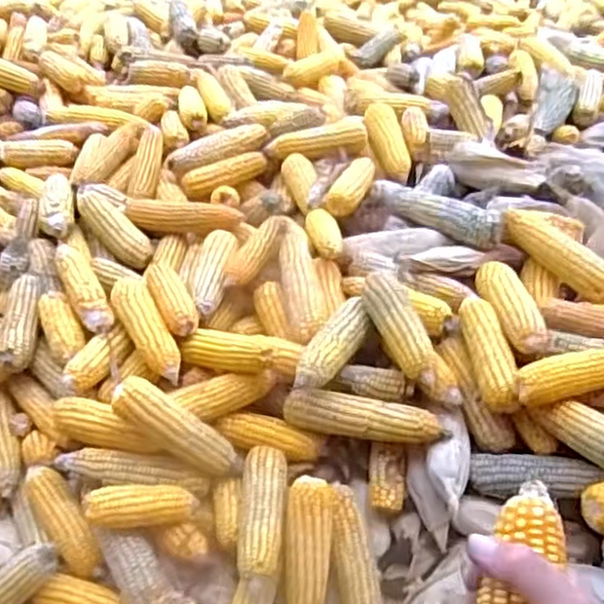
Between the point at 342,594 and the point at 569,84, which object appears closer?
the point at 342,594

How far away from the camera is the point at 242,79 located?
1.475 metres

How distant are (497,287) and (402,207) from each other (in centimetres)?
22.7

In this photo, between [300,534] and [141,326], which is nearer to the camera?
[300,534]

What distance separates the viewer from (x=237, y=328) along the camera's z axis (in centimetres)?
104.9

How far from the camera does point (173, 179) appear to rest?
50.87 inches

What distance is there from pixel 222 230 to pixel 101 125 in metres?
0.402

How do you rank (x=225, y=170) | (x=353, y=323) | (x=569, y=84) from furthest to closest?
(x=569, y=84)
(x=225, y=170)
(x=353, y=323)

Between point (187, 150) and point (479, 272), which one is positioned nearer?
point (479, 272)

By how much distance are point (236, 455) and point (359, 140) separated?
620 mm

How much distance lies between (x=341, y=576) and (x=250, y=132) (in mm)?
794

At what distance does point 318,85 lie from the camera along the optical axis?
4.982 ft

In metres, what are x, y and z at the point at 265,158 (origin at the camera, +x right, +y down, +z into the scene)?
(-0.065, -0.254, 1.303)

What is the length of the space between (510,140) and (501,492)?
0.732m

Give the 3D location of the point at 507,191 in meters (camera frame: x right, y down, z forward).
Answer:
(0.341, -0.184, 1.232)

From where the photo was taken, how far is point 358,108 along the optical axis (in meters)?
1.441

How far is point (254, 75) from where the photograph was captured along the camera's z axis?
1488 millimetres

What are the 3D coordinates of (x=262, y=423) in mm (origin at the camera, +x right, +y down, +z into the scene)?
(-50, 154, 925)

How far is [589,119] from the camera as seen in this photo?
4.912ft

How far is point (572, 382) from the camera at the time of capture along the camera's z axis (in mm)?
837

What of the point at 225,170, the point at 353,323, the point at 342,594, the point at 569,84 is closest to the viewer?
the point at 342,594

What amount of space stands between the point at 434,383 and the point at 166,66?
101.5cm

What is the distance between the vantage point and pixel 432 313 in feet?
3.094
